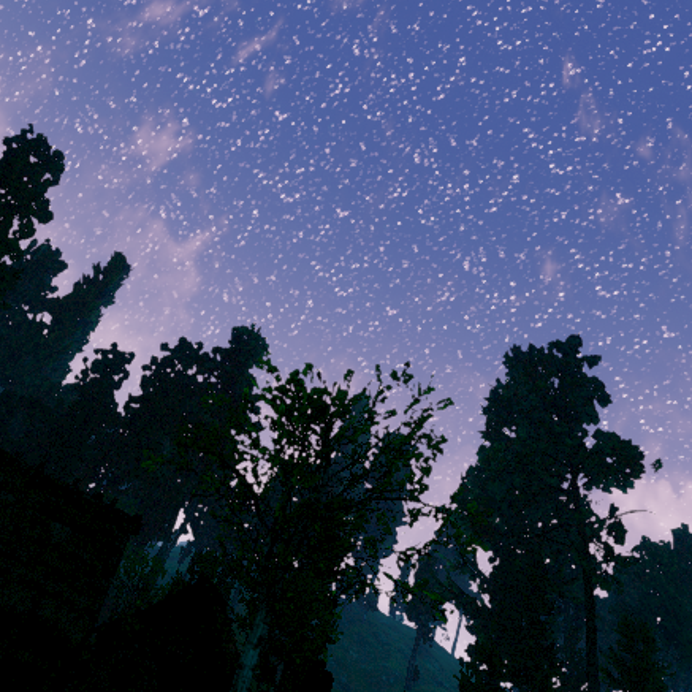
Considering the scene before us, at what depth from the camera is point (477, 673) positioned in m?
44.6

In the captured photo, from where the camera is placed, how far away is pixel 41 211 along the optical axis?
69.9m

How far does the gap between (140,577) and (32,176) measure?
5818 centimetres

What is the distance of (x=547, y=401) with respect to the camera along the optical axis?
83.8m

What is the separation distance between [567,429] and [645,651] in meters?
28.9

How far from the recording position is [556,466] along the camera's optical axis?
270 ft

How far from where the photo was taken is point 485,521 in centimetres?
2297

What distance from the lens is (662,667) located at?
57075 millimetres

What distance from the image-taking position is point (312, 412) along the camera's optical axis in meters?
21.0

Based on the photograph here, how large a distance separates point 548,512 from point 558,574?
8.52 metres

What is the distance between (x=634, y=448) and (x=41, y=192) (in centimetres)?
9209

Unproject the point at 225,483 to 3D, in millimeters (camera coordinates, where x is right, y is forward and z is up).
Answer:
(-5217, 21795, -5742)

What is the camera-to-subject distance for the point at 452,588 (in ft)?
267

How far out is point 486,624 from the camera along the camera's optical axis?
77122 mm

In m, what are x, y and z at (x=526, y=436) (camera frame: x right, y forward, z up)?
(26.68, 80.30, -13.07)

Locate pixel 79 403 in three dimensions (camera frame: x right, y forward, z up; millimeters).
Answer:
(-40658, 75010, -8406)

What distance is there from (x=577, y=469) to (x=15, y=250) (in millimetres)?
84567

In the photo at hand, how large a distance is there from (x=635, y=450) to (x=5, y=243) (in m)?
88.8
